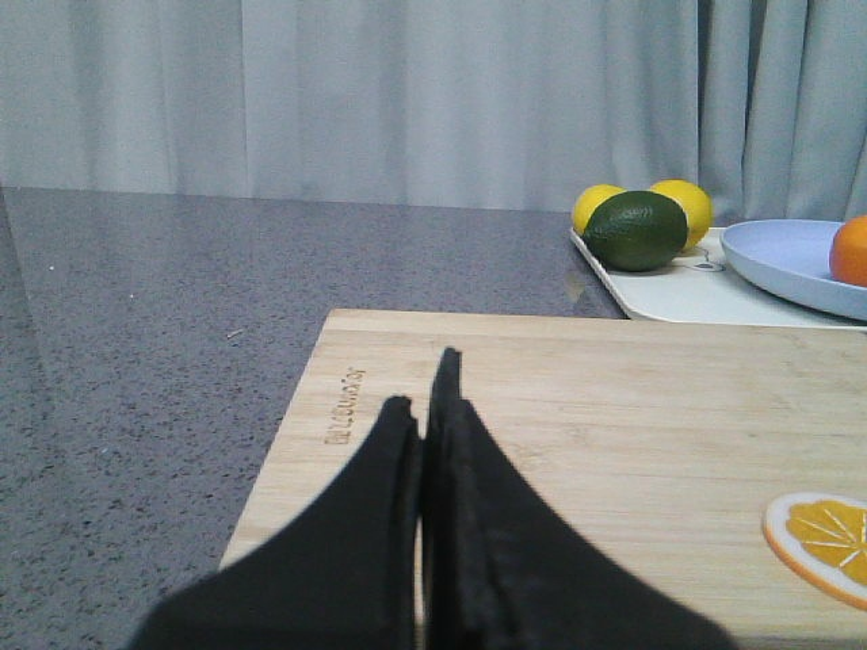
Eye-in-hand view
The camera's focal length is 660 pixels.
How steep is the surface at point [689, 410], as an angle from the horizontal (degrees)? 0
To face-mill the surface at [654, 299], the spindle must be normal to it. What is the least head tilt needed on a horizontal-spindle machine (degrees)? 89
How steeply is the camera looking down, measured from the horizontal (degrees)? 23
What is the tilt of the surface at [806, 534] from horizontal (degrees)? 2
